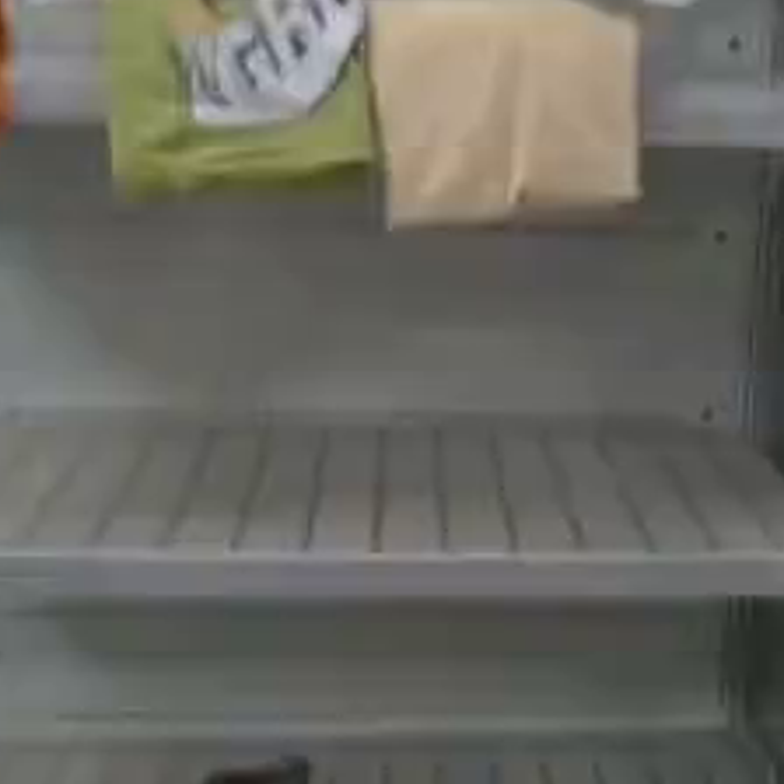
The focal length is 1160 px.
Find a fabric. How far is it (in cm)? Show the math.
Position in the image: (236, 71)
Edge pixels: (109, 90), (364, 76)
Size in pixels = √((364 - 109)² + (90 - 76)²) = 255 px
Real size ≈ 17.9 cm
Distance = focal length × real size / size in pixels = 1160 × 17.9 / 255 = 81.4 cm
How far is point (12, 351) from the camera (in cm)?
123.9
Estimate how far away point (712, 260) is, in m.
1.26
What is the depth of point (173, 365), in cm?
125.9
